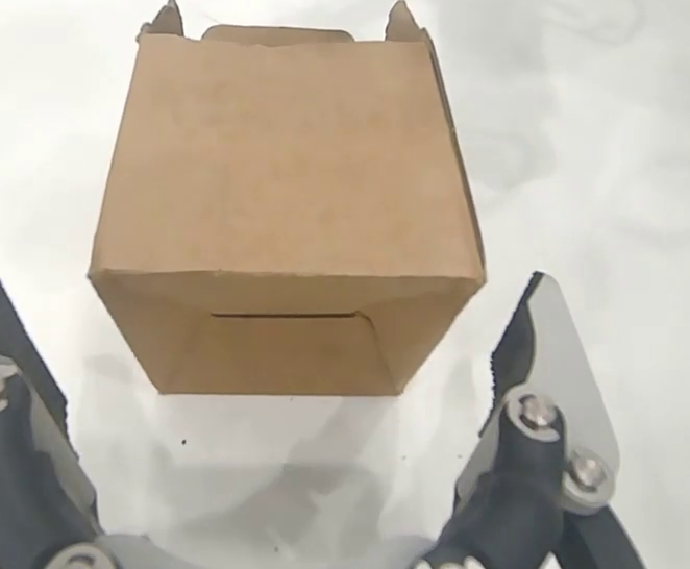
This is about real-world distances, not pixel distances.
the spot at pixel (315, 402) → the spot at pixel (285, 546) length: 4.2 cm.
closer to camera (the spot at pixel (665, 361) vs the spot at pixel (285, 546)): The spot at pixel (285, 546).
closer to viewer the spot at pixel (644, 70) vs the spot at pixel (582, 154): The spot at pixel (582, 154).
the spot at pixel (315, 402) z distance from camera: 16.3 cm.
